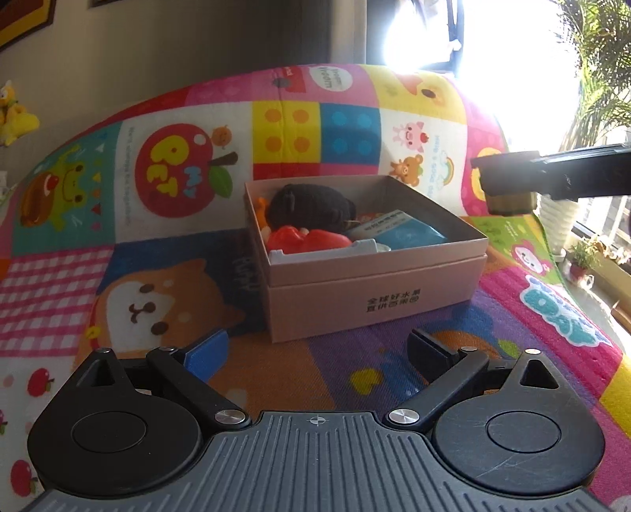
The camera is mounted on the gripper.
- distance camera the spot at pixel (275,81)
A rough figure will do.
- 390 millimetres from the camera.
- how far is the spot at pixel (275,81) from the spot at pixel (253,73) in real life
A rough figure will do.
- roughly 52 millimetres
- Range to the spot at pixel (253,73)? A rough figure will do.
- The camera is 404 millimetres from the spot at pixel (253,73).
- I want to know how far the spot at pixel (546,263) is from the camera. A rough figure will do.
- That's 468 millimetres.
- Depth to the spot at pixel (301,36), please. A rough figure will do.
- The spot at pixel (301,36) sits about 680 millimetres away.
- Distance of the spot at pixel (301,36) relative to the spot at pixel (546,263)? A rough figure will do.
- Close to 862 millimetres.
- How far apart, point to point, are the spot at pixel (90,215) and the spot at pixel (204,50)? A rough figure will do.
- Close to 974 millimetres.
